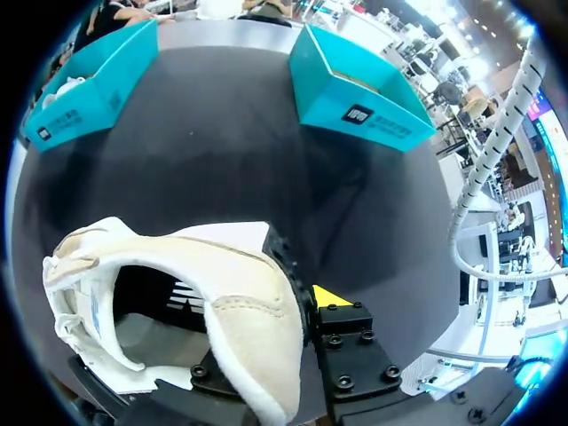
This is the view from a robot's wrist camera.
I'd like the distance from the camera to the spot at pixel column 169, row 103. (in mm) Format: JSON
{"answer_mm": 259}
From where this photo was taken, how far away is the spot at pixel column 303, row 132? (in mm) Format: JSON
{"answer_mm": 355}
Let me check the distance from the spot at pixel column 347, row 143 to the spot at pixel column 405, row 179. (in mm) Format: JSON
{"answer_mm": 210}
Estimate how far from the lens the spot at pixel column 392, row 215 is. (in mm) Format: JSON
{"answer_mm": 402}
